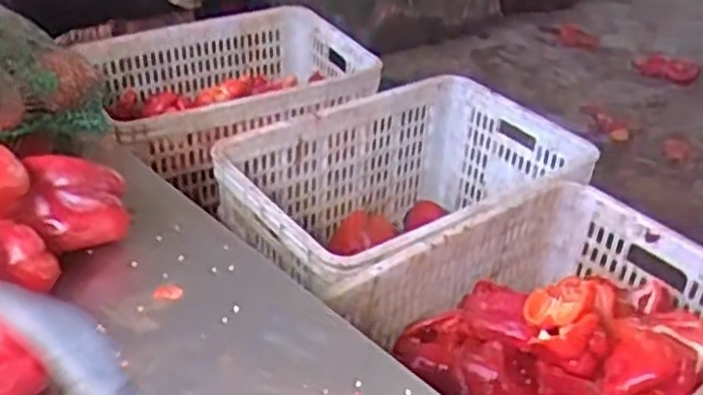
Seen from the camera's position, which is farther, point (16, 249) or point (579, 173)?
point (579, 173)

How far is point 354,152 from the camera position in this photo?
1.316m

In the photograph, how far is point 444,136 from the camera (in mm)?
1415

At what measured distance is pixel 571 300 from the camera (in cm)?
85.2

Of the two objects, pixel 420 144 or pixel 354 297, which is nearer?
pixel 354 297

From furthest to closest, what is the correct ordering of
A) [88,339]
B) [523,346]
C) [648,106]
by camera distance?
[648,106], [523,346], [88,339]

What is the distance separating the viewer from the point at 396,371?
621 mm

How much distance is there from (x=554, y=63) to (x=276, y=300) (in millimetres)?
1939

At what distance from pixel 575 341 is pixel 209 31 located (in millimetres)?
1040

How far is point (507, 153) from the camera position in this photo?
4.356 feet

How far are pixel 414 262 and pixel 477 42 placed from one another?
1712mm

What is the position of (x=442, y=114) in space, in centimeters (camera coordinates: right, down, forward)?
(17.2, -15.7, 140.4)

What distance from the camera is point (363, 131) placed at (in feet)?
4.269

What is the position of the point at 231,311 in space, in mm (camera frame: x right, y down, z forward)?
(-109, 104, 674)

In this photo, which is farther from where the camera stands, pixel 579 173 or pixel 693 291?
pixel 579 173

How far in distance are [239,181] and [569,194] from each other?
18.77 inches

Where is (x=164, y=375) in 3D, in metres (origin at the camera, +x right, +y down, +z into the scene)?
(-0.154, 0.146, 0.607)

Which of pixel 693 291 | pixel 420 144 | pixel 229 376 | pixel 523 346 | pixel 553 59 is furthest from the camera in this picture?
pixel 553 59

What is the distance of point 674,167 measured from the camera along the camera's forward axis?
5.933ft

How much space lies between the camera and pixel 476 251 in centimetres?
102.8

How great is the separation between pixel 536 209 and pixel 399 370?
1.724ft

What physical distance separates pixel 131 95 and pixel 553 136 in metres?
0.831

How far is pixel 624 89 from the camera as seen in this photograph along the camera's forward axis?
82.58 inches
